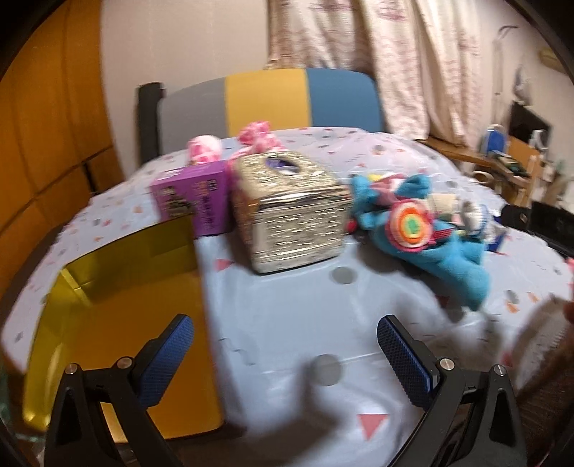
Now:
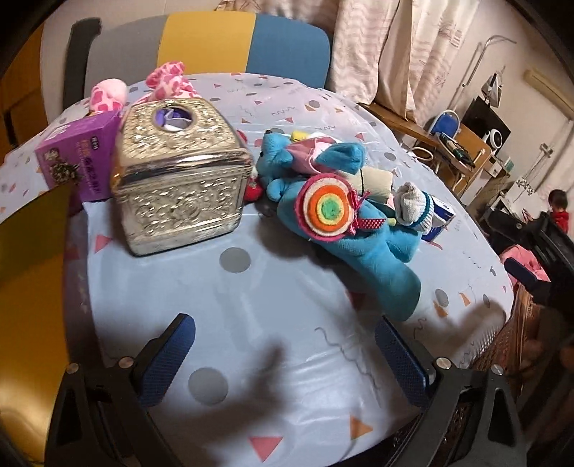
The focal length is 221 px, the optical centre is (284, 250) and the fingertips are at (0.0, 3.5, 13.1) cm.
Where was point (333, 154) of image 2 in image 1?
[407, 185]
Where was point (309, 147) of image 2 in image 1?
[387, 183]
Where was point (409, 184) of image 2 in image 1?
[467, 200]
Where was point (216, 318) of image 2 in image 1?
[335, 317]
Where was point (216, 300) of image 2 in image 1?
[334, 304]
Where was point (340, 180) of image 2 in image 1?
[417, 203]
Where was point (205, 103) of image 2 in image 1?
[303, 155]
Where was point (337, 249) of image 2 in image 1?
[421, 260]
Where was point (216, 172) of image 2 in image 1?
[328, 203]
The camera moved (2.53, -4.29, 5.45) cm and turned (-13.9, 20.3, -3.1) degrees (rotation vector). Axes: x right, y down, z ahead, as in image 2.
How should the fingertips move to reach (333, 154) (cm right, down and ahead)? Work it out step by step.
Same point in image 1: (407, 185)
Lens distortion: significant, but it mostly cancels in the depth
Corrected for the turn = (407, 185) rotated by (13.9, -20.3, 3.1) degrees = (329, 138)
Parallax in y = 138 - 154 = -16 px
Pixels from centre = 138 - 250 = -112 px
Depth = (focal length * move down - pixels from centre * move ahead) / parallax = (221 * (-4.29) - (-112) * 5.45) / (-16) = (-948.09 - (-610.4)) / (-16) = -337.69 / (-16) = 21.1 cm
Right of the camera ≈ 5.1 cm
Down from the camera ≈ -10.1 cm
From the fingertips = (right, down, depth) - fingertips = (5.1, -10.1, 21.1) - (0.0, 3.5, 13.1) = (5.1, -13.6, 8.0) cm
Would closing now pinch that exact spot? no
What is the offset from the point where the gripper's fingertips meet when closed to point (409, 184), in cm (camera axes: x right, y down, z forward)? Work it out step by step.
Same point in image 1: (467, 200)
Lens distortion: too large to triangulate
Depth ≈ 22.2 cm
Right of the camera ≈ 14.7 cm
Down from the camera ≈ -7.8 cm
From the fingertips = (right, down, depth) - fingertips = (14.7, -7.8, 22.2) - (0.0, 3.5, 13.1) = (14.7, -11.3, 9.1) cm
Would closing now pinch that exact spot? no
